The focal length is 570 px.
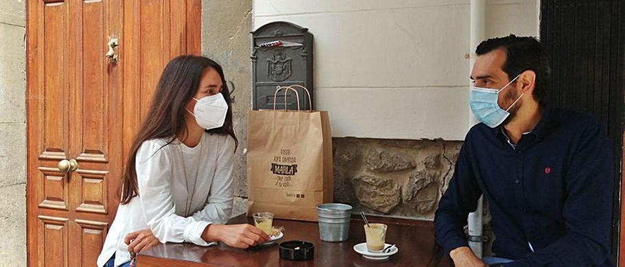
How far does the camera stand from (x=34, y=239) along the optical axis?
303 centimetres

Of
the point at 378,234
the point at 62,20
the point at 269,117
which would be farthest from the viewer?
the point at 62,20

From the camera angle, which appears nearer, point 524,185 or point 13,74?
point 524,185

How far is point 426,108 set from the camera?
2174 millimetres

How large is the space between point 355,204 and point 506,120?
774 millimetres

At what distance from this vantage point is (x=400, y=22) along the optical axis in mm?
2193

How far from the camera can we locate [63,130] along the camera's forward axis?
2908mm

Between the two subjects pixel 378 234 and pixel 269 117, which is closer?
pixel 378 234

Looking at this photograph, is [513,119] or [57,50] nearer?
[513,119]

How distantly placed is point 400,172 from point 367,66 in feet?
1.45

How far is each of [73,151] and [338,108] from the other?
1457mm

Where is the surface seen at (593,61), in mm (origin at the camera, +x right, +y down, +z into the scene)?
(956, -247, 1935)

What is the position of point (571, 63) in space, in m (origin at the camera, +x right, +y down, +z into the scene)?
(0.89, -0.24, 1.96)

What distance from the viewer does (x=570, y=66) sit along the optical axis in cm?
196

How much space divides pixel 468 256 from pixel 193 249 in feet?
2.71

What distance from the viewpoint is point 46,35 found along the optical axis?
9.61 ft

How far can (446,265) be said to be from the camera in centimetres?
175

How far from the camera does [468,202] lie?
1937 mm

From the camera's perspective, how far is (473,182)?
76.2 inches

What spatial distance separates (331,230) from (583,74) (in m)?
1.02

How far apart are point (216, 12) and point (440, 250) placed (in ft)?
4.64

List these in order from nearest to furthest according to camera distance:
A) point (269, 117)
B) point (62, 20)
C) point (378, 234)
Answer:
1. point (378, 234)
2. point (269, 117)
3. point (62, 20)

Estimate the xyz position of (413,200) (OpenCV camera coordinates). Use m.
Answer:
(0.40, 0.26, 2.25)
